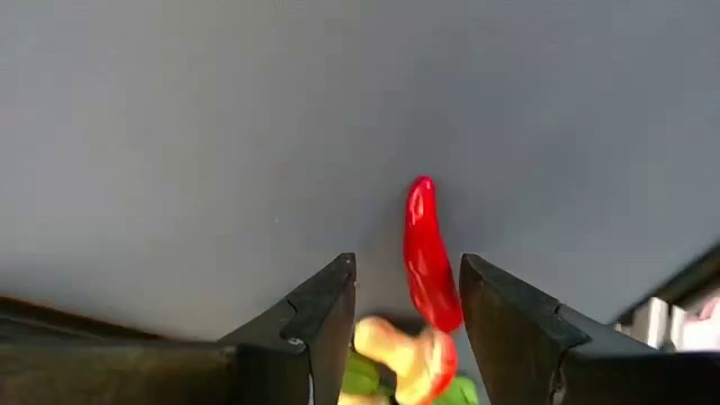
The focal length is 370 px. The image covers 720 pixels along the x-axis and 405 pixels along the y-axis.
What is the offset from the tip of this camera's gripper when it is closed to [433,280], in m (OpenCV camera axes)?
(0.010, 0.002, -0.004)

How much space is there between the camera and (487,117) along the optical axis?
0.300 feet

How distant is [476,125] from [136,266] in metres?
0.12

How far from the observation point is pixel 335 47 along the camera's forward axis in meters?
0.08

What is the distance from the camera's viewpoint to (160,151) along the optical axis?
97 millimetres

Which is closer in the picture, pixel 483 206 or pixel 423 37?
pixel 423 37

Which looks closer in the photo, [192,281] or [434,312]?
[434,312]

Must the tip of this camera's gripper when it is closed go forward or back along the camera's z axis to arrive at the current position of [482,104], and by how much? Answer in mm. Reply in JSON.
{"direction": "back", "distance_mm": 20}

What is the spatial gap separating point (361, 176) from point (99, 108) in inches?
2.69

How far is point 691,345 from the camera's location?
0.443ft

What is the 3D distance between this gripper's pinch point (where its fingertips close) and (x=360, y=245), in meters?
0.01

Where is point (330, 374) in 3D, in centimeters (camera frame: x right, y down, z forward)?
(-0.7, 3.5, 7.5)

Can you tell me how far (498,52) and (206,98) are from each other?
7.0cm

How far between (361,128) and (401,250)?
4.5 centimetres

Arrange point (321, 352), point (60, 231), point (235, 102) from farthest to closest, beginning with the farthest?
1. point (60, 231)
2. point (235, 102)
3. point (321, 352)

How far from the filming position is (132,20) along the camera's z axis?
78 mm

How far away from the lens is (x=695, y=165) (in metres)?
0.10

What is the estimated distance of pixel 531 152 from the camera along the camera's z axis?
97 millimetres

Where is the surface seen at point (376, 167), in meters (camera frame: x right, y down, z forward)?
(0.003, -0.011, 0.100)

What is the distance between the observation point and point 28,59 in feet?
0.27

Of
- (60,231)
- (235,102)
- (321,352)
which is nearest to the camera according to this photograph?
(321,352)

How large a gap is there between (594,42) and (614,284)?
0.09 metres

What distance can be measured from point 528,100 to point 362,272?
7.3 centimetres

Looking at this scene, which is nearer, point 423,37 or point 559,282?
point 423,37

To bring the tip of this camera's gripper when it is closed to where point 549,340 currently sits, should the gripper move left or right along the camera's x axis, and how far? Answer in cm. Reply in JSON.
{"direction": "right", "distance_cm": 2.0}

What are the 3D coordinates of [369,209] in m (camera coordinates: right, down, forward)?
(0.002, 0.001, 0.109)

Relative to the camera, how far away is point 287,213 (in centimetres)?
11.0
